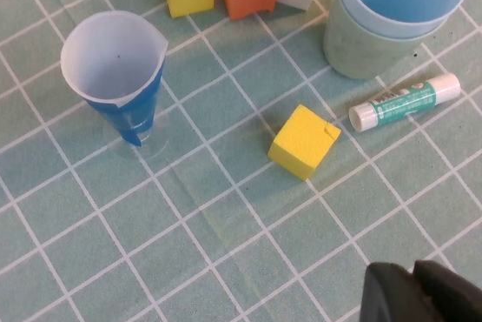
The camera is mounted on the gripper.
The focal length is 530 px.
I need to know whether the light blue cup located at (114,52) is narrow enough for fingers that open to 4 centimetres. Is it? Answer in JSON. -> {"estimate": false}
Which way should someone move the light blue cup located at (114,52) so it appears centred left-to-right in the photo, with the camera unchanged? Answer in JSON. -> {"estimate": "right"}
